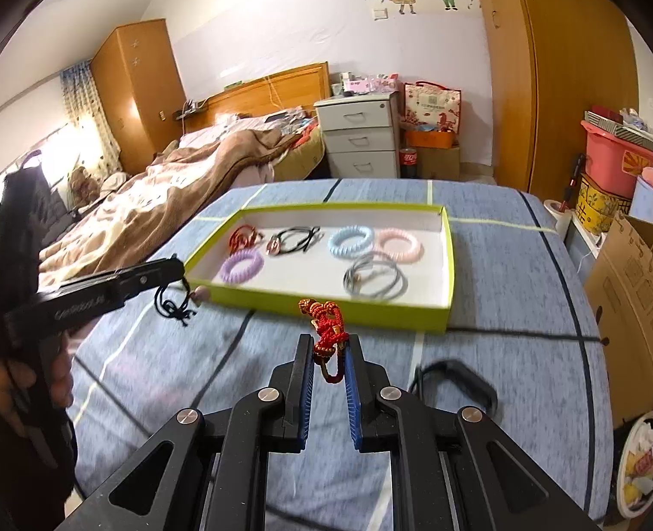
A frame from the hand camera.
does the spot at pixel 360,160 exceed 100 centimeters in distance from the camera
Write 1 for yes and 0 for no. 1
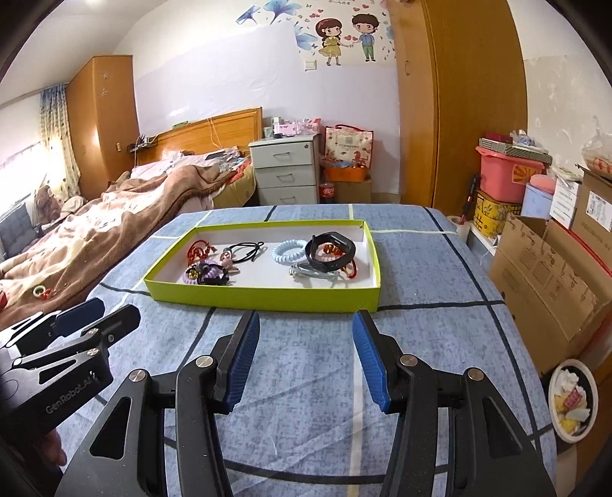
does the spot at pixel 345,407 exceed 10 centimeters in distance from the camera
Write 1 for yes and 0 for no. 1
